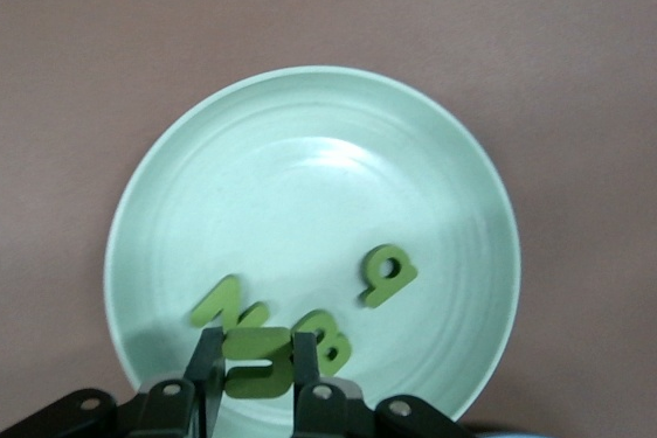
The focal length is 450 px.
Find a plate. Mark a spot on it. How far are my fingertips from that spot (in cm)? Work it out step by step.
Where the fingertips would meet: pixel (258, 370), depth ≈ 16.4 cm
Plate: pixel (302, 169), depth ≈ 23.1 cm
Ahead = object depth − fingertip depth = 23.1 − 16.4 = 6.7 cm
Right of the fingertips ≈ 1.8 cm
Down from the fingertips ≈ -7.7 cm
Total distance = √(ahead² + right² + down²) = √(6.7² + 1.8² + (-7.7)²) = 10.4 cm
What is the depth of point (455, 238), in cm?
23.7
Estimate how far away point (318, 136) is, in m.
0.23
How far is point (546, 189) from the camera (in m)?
0.25
